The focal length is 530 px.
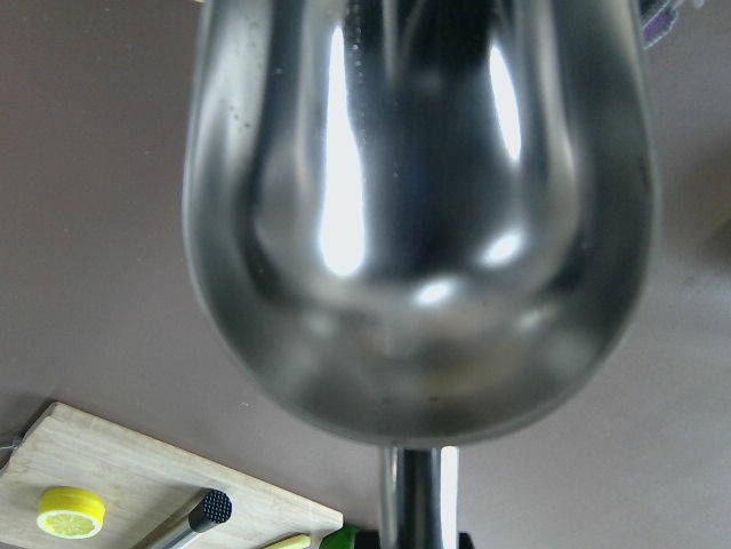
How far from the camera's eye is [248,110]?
0.452 ft

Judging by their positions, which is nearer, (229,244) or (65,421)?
(229,244)

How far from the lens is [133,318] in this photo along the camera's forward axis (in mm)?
400

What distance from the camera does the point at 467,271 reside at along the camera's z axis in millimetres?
124

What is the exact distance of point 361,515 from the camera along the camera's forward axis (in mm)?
606

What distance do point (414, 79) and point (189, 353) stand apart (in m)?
0.353

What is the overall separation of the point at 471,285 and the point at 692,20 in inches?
10.74

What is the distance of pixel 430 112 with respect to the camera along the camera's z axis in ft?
0.426

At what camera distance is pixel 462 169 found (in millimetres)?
128

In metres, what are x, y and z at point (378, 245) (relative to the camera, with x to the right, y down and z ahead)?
(0.003, -0.006, 0.124)

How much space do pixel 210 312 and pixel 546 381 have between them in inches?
3.48

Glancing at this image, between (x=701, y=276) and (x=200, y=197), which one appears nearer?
(x=200, y=197)

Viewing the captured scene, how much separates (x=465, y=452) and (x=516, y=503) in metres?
0.134

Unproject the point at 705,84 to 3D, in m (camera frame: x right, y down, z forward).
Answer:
(0.204, -0.114, 0.317)

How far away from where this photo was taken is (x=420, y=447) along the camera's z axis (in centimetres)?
11.6

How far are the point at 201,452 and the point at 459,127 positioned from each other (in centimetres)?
47.1

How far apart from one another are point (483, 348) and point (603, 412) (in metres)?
0.460

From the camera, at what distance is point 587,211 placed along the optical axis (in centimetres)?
14.2

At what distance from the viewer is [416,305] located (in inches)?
4.75

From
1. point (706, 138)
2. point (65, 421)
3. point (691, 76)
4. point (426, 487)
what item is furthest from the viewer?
point (65, 421)

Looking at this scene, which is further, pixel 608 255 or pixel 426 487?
pixel 608 255

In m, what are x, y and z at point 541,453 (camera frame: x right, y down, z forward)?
(0.183, 0.189, 0.553)

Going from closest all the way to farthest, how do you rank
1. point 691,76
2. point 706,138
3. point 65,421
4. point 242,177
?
point 242,177 < point 691,76 < point 706,138 < point 65,421
